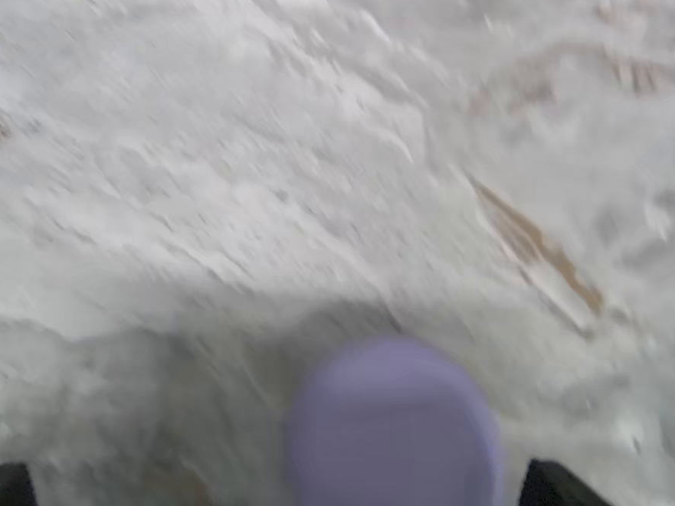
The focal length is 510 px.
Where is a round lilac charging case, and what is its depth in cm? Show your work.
Position in the image: (397, 461)
Endpoints: (286, 465), (503, 461)
Apparent size = √((503 - 286)² + (465 - 461)²) = 217 px
Physical size ≈ 5.0 cm
Depth = focal length · physical size / apparent size = 510 · 5.0 / 217 = 11.8 cm
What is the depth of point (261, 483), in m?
0.138
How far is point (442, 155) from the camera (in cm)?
17.0
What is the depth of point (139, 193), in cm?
18.5
